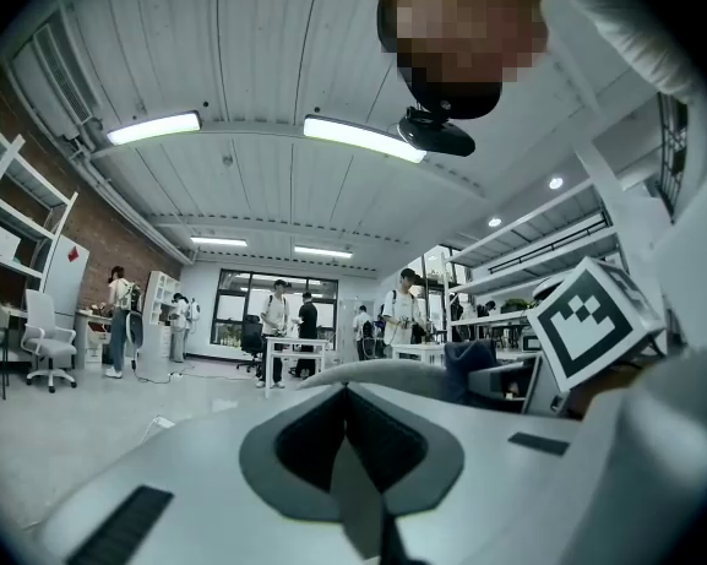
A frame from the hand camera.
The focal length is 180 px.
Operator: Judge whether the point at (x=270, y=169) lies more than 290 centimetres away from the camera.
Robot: No
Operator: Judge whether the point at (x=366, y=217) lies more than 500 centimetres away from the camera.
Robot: No
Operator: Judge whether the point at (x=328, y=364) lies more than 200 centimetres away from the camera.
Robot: Yes
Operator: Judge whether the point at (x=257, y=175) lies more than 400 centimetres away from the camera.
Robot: No
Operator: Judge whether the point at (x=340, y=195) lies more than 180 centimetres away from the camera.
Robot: Yes
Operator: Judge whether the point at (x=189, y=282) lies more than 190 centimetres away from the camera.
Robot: Yes
